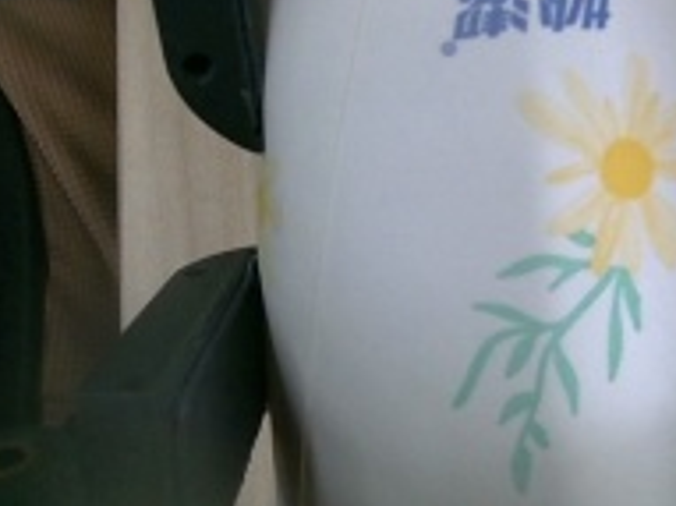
The spot at pixel column 479, row 422 sits 60 mm from the camera.
From the lens, the spot at pixel column 199, row 398 is about 67 mm away.
In the real scene, the spot at pixel column 228, row 47 and the spot at pixel column 199, row 398 are separated by 31 mm, point to point.
Measured point to point, the spot at pixel column 369, row 504 and the spot at pixel column 571, row 19 are 43 mm apart.
